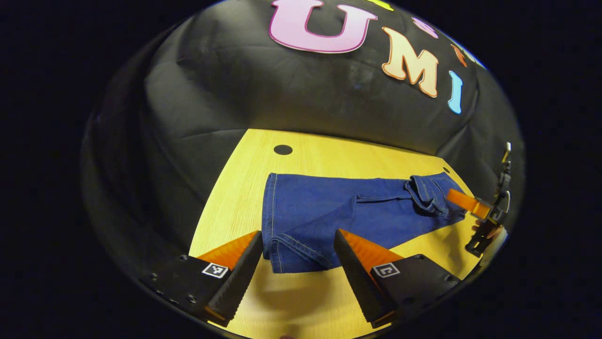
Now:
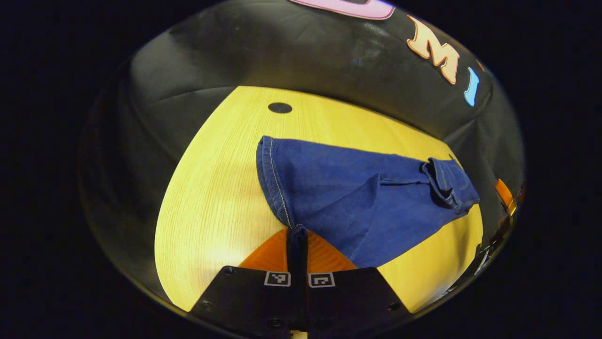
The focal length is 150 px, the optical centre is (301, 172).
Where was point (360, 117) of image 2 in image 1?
[349, 150]
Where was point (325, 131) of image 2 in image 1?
[319, 166]
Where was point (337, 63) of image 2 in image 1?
[326, 105]
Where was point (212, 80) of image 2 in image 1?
[226, 123]
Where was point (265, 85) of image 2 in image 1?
[270, 128]
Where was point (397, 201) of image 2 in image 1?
[376, 215]
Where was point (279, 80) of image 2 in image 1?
[281, 124]
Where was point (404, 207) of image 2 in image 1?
[383, 220]
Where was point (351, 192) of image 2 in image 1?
[335, 210]
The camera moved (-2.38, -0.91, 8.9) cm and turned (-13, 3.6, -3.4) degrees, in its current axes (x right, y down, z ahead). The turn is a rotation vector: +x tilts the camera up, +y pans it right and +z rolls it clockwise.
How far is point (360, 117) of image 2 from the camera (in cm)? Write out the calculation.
In image 1: (349, 150)
Lens distortion: too large to triangulate
Estimated depth: about 38.5 cm
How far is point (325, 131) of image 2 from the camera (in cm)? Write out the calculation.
In image 1: (319, 166)
Lens distortion: too large to triangulate
Estimated depth: about 29.7 cm
